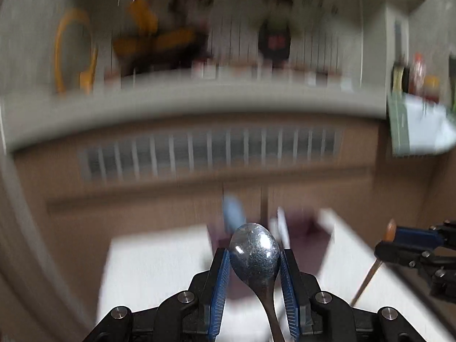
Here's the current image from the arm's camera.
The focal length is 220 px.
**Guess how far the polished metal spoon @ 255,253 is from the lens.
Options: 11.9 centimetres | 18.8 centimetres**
11.9 centimetres

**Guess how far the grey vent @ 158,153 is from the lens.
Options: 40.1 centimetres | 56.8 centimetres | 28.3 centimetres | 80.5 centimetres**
40.1 centimetres

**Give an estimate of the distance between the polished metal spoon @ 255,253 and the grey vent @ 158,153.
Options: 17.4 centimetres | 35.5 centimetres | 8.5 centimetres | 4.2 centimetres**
35.5 centimetres

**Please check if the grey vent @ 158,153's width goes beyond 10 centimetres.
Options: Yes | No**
No

